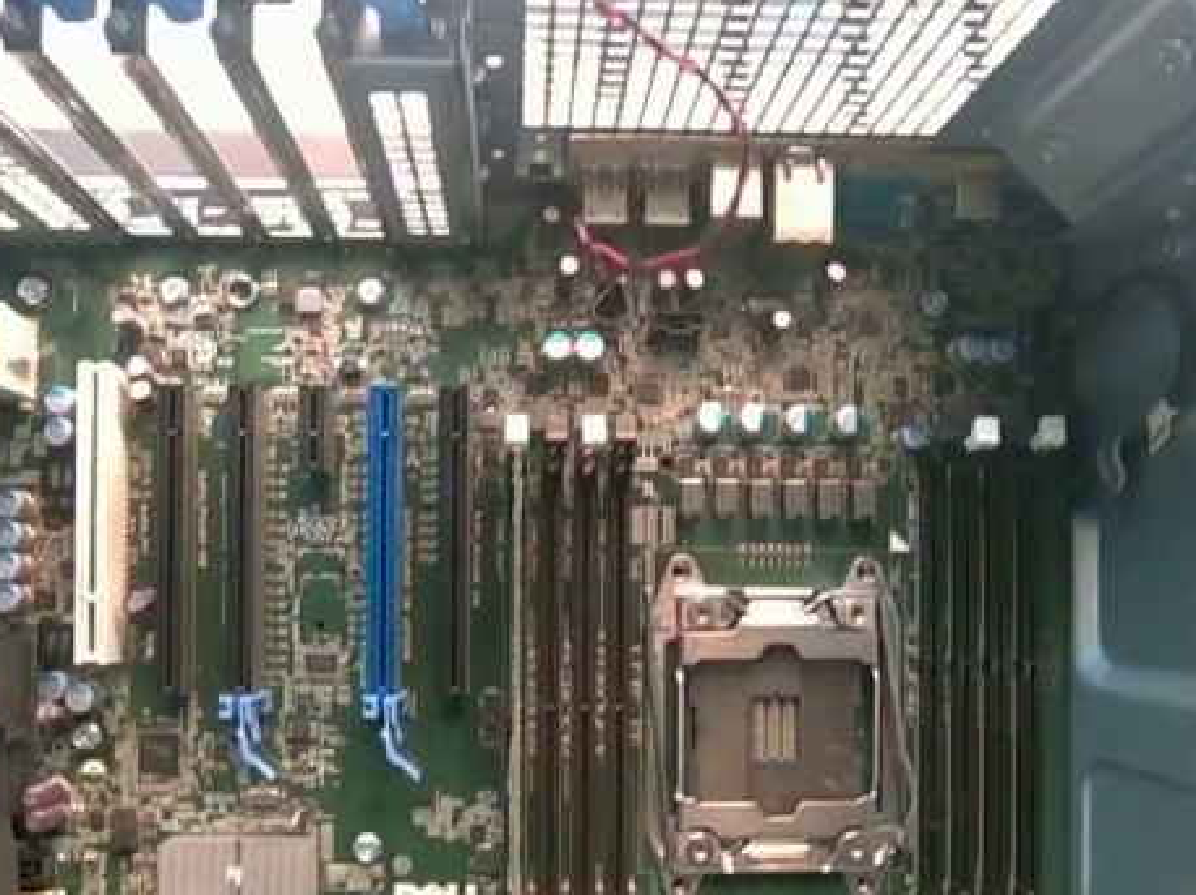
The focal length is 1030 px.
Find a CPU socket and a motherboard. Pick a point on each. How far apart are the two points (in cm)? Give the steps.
CPU socket: pixel (771, 771), depth ≈ 30.8 cm
Motherboard: pixel (520, 619), depth ≈ 30.5 cm
Offset across the image ≈ 8.8 cm
Depth offset = 30.8 - 30.5 = 0.3 cm
Straight-line distance = √(offset across the image² + depth offset²) = √(8.8² + 0.3²) = 8.8 cm
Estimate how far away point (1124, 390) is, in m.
0.288
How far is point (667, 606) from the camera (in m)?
0.308
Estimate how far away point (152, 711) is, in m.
0.304
